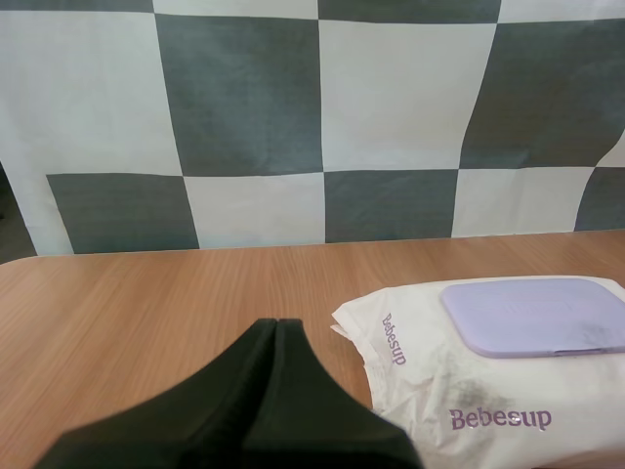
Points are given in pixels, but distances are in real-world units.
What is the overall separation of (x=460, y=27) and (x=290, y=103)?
17.1 cm

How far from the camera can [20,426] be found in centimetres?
25.0

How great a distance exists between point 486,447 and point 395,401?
0.049 m

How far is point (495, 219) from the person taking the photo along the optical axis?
457 mm

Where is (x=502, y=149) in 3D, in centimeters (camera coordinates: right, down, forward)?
(20.1, -9.3, 41.6)

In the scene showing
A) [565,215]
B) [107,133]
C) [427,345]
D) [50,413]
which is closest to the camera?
[427,345]

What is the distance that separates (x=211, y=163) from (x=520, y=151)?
0.339 m

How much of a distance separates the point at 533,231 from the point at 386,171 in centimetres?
20.3

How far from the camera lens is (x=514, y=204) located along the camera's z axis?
450 millimetres

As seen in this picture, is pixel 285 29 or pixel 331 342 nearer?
pixel 331 342

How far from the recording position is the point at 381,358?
0.777ft

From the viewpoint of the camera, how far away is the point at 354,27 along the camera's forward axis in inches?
13.63

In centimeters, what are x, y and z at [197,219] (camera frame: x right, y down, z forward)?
(-14.2, -1.7, 44.2)

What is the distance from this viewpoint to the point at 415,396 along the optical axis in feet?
0.665

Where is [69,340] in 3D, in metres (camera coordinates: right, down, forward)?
(-0.212, 0.091, 0.319)

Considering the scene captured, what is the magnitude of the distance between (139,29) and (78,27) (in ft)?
0.179

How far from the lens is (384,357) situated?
234 millimetres

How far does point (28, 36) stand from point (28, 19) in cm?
1.5

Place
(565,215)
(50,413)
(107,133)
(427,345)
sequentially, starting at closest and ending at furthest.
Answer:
(427,345) → (50,413) → (107,133) → (565,215)

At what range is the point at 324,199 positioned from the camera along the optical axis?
1.439 ft

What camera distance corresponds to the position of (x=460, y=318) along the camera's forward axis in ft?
0.726

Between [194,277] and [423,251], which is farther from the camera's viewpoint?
[423,251]
